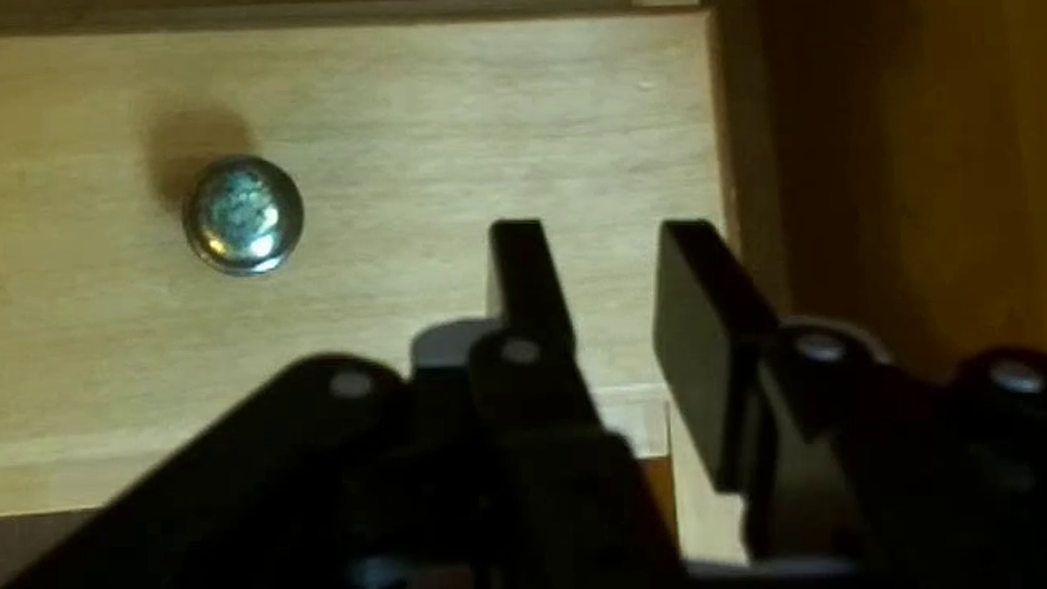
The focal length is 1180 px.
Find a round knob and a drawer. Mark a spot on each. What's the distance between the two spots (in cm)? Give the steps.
Round knob: at (243, 216), depth ≈ 22.5 cm
Drawer: at (53, 263), depth ≈ 23.5 cm
Gap in the image plane ≈ 4.0 cm
Depth gap = 23.5 − 22.5 = 1.0 cm
Total distance = √(gap in the image plane² + depth gap²) = √(4.0² + 1.0²) = 4.1 cm
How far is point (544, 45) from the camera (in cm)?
25.9
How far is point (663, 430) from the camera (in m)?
0.273
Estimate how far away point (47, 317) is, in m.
0.234
